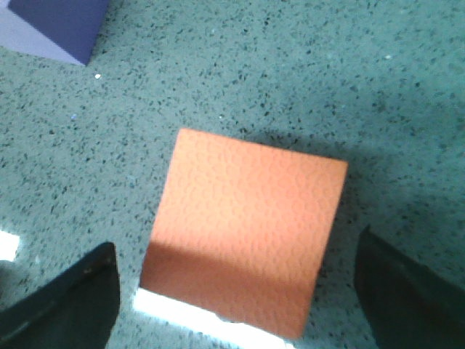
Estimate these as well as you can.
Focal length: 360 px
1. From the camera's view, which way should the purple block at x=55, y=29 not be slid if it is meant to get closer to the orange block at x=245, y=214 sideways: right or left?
left
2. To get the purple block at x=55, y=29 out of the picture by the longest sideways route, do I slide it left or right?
right
